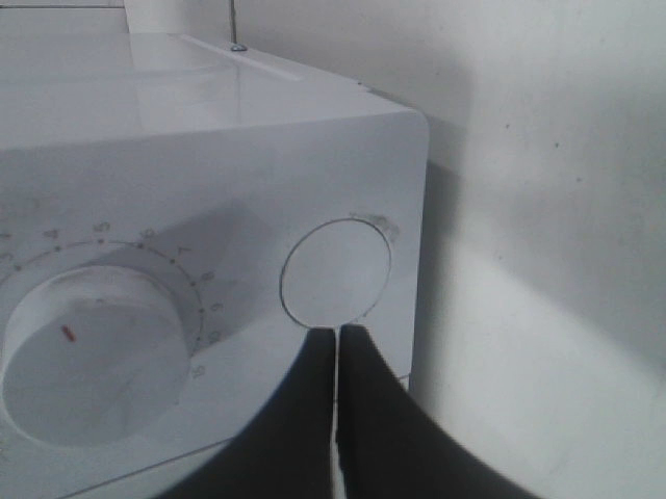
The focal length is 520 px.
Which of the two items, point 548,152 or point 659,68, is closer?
point 659,68

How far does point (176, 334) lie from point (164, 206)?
0.029 m

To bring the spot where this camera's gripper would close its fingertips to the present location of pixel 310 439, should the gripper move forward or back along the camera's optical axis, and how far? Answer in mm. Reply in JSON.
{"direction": "back", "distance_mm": 47}

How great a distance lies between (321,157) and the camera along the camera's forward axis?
0.430 ft

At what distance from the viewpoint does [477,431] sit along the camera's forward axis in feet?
0.571

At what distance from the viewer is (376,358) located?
10.0 centimetres

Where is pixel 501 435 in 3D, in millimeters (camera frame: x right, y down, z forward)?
(52, 64, 163)

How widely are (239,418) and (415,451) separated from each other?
91 mm

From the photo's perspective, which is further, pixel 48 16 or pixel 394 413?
pixel 48 16

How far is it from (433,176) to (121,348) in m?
0.109

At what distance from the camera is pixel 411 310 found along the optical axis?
163mm

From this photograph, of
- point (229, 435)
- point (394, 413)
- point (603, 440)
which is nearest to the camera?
point (394, 413)

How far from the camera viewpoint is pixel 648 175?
4.18 inches

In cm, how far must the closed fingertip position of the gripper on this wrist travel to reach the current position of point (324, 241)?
3.4

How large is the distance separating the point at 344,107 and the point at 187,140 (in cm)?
4.6

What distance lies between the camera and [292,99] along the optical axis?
5.96 inches

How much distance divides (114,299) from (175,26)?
44.9 centimetres

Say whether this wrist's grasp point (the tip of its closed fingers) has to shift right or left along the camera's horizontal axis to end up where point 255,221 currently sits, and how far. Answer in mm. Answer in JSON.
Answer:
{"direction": "left", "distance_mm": 19}

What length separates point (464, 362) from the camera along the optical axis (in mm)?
174

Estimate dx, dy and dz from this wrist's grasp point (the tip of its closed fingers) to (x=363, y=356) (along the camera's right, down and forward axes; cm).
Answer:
(0.6, -0.7, -1.9)

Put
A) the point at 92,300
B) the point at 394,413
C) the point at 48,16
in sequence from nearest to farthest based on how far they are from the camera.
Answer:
the point at 394,413 → the point at 92,300 → the point at 48,16

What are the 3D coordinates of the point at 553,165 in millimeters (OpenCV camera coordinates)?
(54, -16, 128)

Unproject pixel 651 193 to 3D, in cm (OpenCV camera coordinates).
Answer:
(6.5, -0.7, 10.6)

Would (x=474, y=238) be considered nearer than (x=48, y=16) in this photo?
Yes

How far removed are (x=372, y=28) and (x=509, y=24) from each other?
70 millimetres

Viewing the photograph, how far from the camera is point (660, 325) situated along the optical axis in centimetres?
11.0

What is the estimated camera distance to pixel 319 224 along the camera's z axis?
13.7cm
